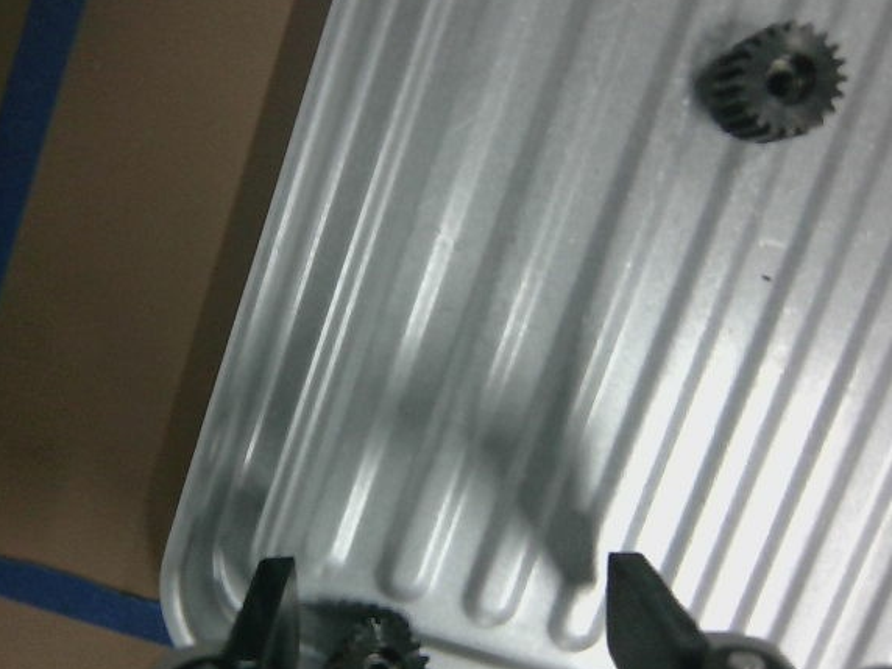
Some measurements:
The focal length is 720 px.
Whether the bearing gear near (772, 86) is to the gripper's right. yes
